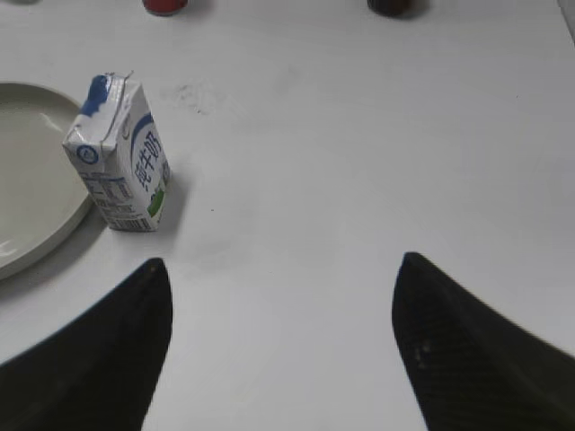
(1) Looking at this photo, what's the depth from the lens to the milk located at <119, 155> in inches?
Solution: about 10.2 in
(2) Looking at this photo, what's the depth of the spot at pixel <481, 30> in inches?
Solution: about 20.3 in
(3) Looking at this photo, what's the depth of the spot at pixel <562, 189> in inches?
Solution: about 15.0 in
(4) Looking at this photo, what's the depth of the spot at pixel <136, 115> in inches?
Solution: about 10.8 in
